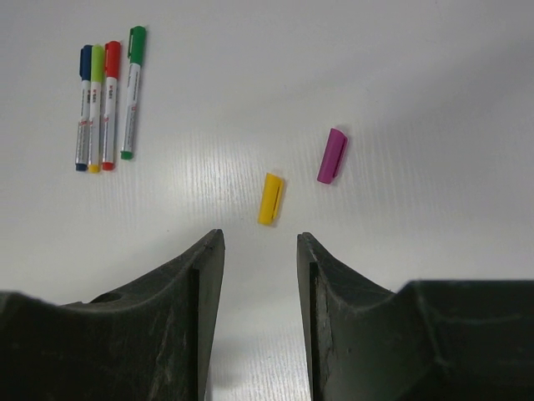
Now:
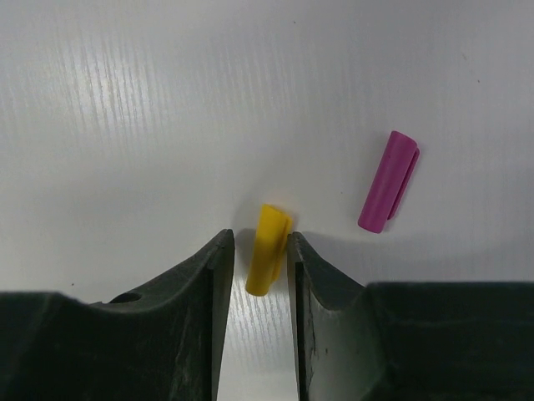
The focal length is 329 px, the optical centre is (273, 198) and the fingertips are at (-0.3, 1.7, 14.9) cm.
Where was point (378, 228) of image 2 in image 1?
[328, 181]
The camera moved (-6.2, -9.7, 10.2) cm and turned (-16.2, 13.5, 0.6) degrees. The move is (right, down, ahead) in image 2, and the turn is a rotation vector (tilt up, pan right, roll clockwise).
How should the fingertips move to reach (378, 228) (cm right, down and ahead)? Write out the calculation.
Same point in image 1: (328, 181)
Lens distortion: small
Without the rotation = (328, 181) rotated by (16.2, -13.5, -0.6) degrees = (250, 84)
Disparity in y = 84 - 228 = -144 px
Pixels from centre = 84 - 198 = -114 px
Depth = (focal length * move down - pixels from centre * move ahead) / disparity = (329 * (-9.7) - (-114) * 10.2) / (-144) = (-3191.3 - (-1162.8)) / (-144) = -2028.5 / (-144) = 14.1 cm
Right of the camera = (x - centre x) * depth / focal length = (378 - 273) * 14.1 / 329 = 4.5 cm
Down from the camera = (y - centre y) * depth / focal length = (228 - 198) * 14.1 / 329 = 1.3 cm
From the fingertips = (right, down, depth) - fingertips = (4.5, 1.3, 14.1) - (-0.3, 1.7, 14.9) = (4.8, -0.4, -0.8) cm
Between the fingers? maybe
